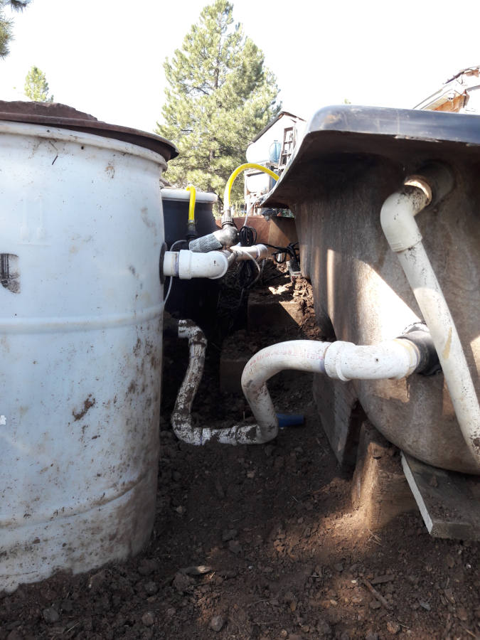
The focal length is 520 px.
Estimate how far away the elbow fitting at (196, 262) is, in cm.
105.5
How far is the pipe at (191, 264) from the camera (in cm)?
105.5
